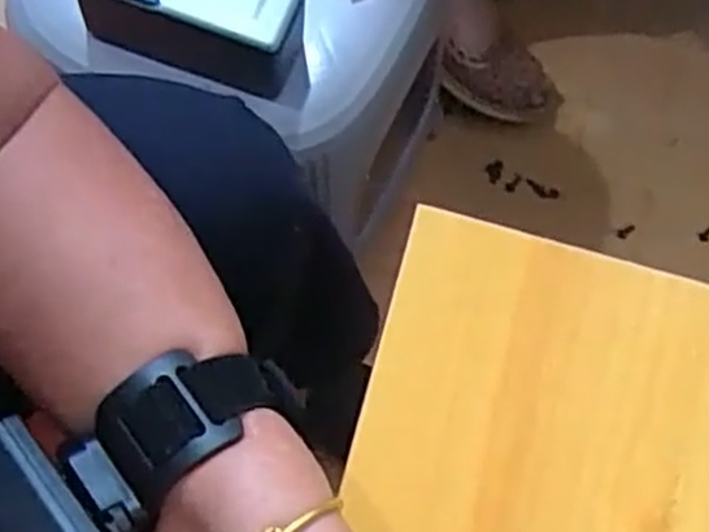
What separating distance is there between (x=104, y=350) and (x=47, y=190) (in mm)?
56

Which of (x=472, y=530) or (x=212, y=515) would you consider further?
(x=472, y=530)

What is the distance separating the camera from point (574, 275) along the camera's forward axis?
31.3cm

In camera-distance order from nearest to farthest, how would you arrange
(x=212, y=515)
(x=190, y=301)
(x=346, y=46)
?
(x=212, y=515)
(x=190, y=301)
(x=346, y=46)

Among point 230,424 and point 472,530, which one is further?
point 472,530

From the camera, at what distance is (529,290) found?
1.024 ft

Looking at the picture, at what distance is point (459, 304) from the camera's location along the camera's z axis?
31.1 cm

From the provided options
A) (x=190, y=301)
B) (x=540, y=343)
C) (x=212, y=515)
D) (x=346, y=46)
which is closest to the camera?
(x=212, y=515)

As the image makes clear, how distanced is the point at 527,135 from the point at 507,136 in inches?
0.82

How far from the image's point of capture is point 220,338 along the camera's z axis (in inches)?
10.62

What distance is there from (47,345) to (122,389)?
0.103 ft

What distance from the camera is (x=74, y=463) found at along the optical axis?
260 millimetres

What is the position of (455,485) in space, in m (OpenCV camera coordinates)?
(0.034, 0.075, 0.285)

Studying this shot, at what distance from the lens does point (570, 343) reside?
305 millimetres

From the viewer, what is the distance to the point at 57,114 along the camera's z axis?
0.959 feet

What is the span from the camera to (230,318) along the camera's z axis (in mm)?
281

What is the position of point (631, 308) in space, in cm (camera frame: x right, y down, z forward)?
(9.9, 1.6, 30.7)

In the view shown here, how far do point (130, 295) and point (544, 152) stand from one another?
69.2 centimetres

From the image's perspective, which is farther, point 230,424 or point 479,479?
point 479,479

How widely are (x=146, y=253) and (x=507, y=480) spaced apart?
14.1 cm

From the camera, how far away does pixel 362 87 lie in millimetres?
559

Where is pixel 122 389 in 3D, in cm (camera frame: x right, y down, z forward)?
(-6.9, 3.7, 25.5)

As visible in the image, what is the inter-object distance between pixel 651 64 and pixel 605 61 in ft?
0.15
